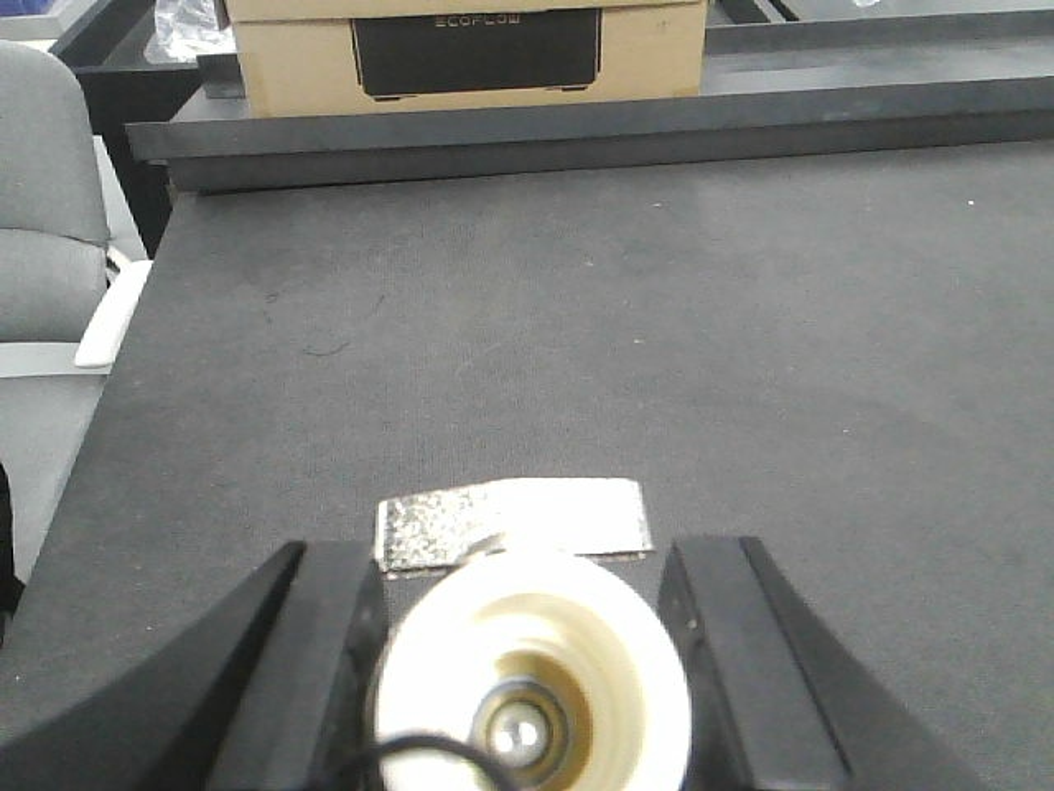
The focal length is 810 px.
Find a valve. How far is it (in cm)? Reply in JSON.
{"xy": [527, 661], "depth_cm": 10.3}
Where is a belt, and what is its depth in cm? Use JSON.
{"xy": [577, 518], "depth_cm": 14.3}
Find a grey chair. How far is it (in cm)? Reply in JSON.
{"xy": [41, 200], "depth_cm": 105.7}
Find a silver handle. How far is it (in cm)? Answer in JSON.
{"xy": [509, 518], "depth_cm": 13.9}
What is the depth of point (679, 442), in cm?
60.1
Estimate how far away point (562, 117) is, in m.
0.852
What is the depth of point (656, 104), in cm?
85.7
